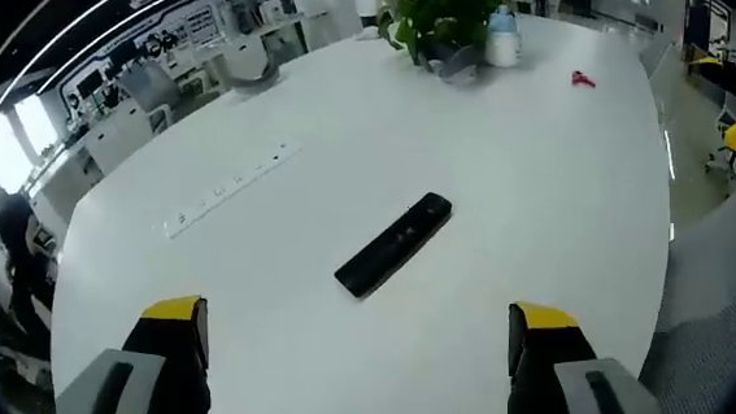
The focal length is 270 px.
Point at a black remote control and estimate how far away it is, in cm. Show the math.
Position in the image: (393, 243)
Edge pixels: (384, 230), (409, 259)
Size in the image = √((409 − 384)² + (259 − 230)²) = 38 px
True size ≈ 4.0 cm
Depth = focal length × true size / size in the image = 270 × 4.0 / 38 = 28.4 cm
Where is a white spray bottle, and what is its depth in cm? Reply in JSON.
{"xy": [504, 39], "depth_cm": 54.7}
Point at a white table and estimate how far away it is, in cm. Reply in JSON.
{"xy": [515, 158], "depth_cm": 34.8}
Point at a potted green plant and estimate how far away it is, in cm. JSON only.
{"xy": [448, 9], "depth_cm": 53.9}
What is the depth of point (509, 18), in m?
0.52
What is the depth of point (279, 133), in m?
0.54
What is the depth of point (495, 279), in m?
0.23
